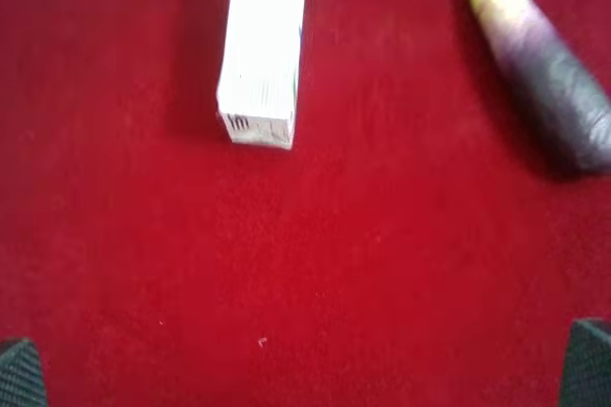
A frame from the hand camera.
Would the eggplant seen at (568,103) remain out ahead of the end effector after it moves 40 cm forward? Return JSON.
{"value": false}
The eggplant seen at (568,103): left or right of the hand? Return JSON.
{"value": "right"}
